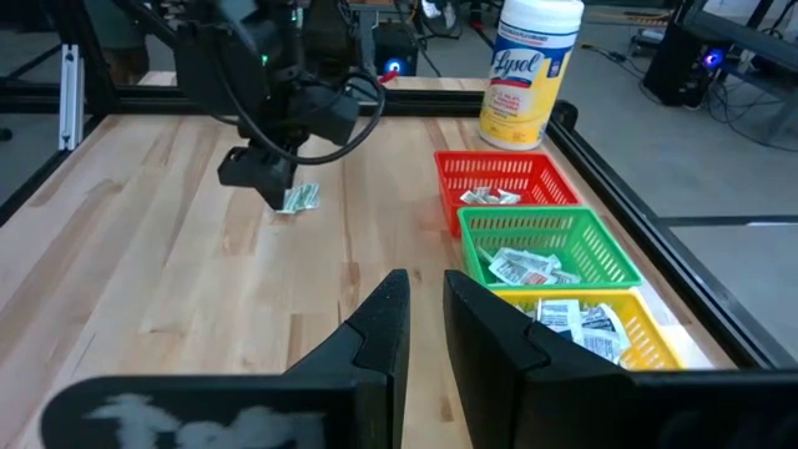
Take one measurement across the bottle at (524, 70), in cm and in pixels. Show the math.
True size ≈ 10.1 cm
Edge pixels: (492, 62), (561, 79)
Apparent size = √((561 − 492)² + (79 − 62)²) = 71 px
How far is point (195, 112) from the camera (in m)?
0.66
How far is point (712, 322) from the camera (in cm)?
39.9
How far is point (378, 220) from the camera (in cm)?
49.3
